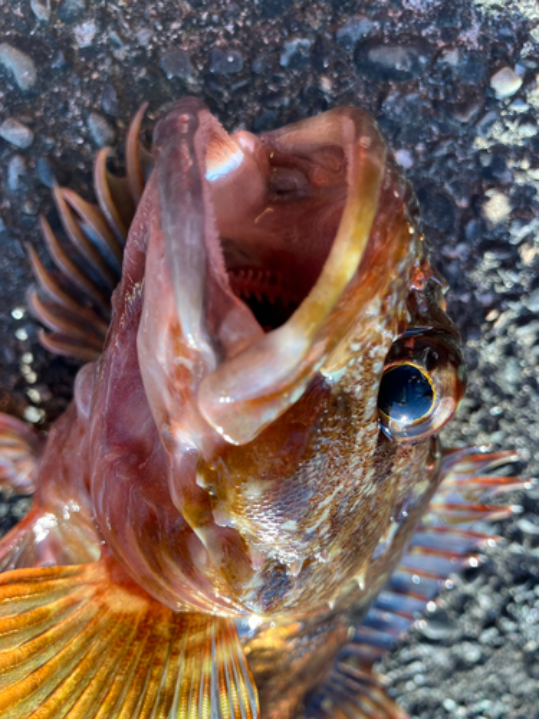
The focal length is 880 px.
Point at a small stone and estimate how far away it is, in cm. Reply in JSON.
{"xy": [393, 59], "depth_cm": 12.9}
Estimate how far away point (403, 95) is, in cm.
13.1
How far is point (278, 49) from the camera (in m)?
0.13
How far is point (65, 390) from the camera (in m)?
0.14
